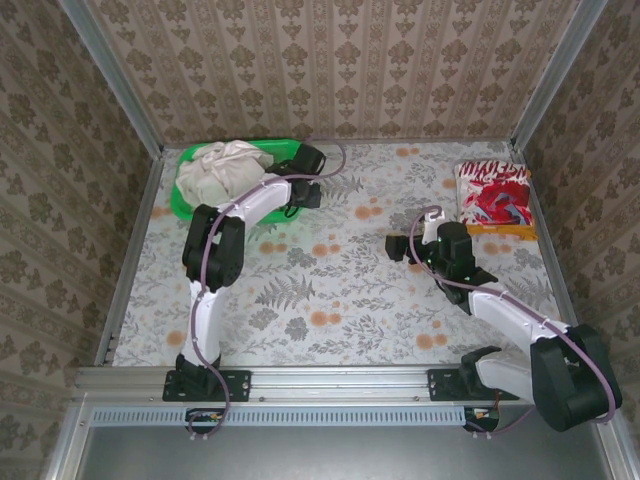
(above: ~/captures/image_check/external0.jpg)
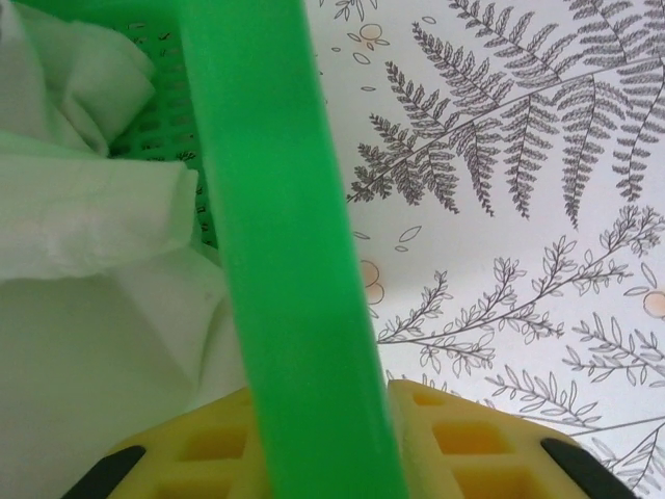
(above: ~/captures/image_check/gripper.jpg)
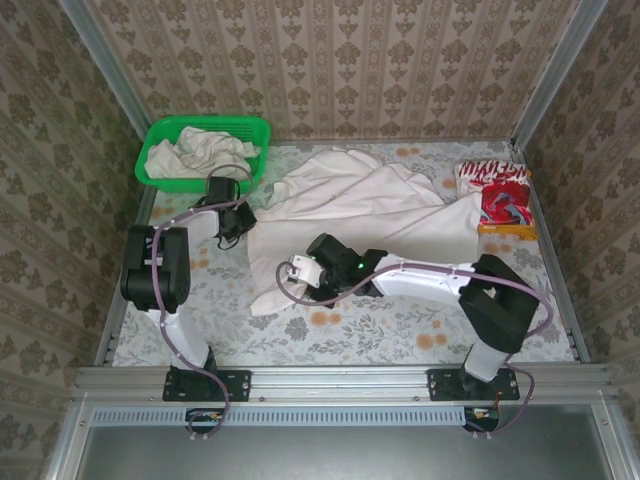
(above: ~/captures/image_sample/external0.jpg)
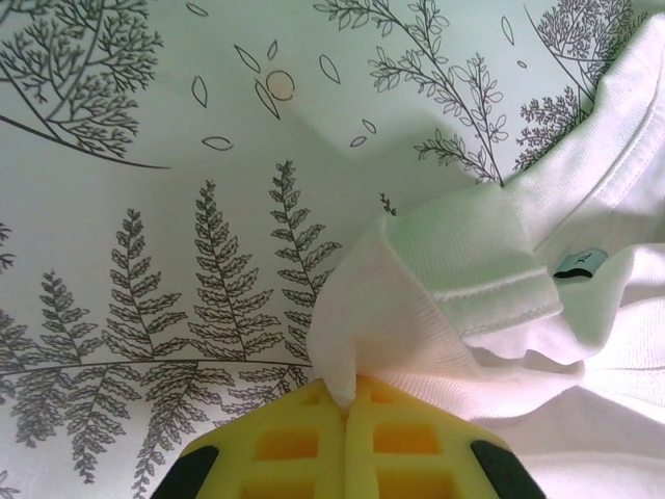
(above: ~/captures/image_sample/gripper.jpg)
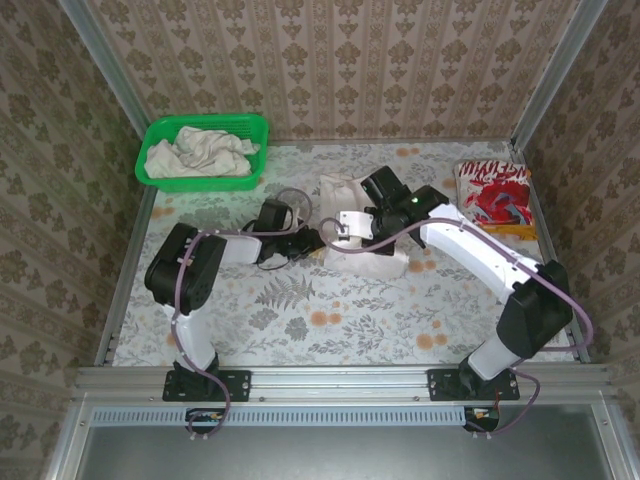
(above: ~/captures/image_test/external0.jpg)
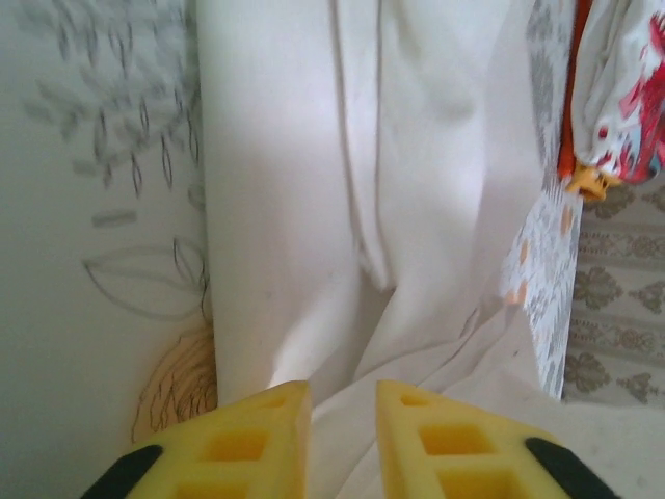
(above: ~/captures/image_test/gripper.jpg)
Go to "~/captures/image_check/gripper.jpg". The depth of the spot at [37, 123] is 11.8 cm.
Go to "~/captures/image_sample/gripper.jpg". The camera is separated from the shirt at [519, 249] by 10.6 cm.
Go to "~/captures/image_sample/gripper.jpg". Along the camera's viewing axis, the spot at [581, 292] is 13.0 cm out.
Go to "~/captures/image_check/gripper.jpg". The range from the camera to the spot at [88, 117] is 12.8 cm.
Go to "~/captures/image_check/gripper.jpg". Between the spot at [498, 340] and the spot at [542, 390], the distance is 2.4 cm.
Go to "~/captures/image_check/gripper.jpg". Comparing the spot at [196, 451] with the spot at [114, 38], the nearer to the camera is the spot at [196, 451].
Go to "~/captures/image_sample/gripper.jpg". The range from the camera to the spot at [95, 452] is 9.1 cm.
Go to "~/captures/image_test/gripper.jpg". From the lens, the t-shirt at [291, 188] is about 10.8 cm away.
